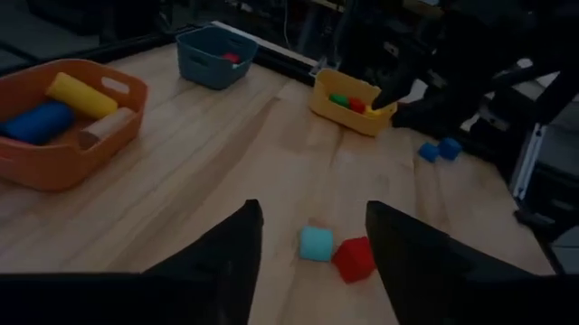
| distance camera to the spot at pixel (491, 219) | 440 millimeters |
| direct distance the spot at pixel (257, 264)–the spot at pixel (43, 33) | 2819 millimeters |
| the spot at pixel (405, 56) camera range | 316 millimeters |
